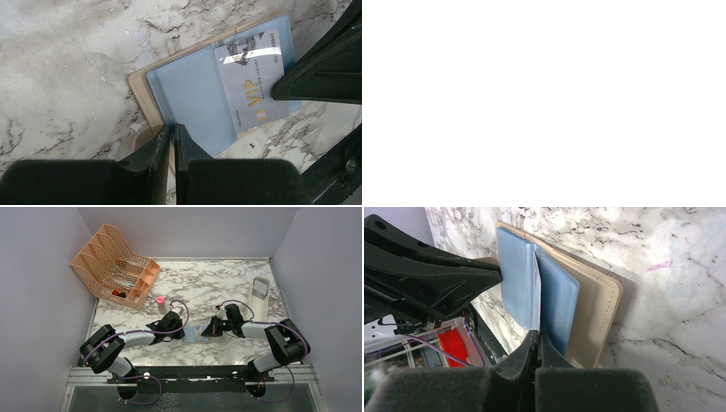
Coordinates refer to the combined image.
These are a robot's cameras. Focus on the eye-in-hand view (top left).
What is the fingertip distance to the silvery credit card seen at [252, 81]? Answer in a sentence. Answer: The Euclidean distance from the gripper fingertips to the silvery credit card seen at [252, 81] is 82 millimeters.
